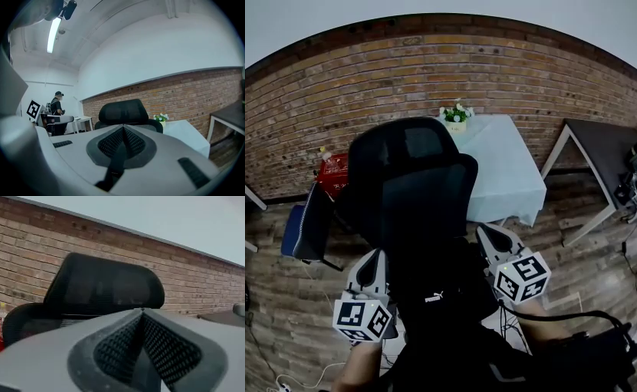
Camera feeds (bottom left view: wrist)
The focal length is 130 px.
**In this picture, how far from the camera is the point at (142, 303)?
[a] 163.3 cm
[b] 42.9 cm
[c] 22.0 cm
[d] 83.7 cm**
b

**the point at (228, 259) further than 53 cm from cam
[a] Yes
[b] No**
a

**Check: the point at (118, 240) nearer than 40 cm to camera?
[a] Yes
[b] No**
b

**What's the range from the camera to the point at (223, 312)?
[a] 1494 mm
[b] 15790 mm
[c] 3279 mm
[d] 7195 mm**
a

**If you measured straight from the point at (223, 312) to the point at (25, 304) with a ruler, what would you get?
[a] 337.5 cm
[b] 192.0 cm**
b

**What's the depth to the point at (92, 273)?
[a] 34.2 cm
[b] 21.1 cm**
a

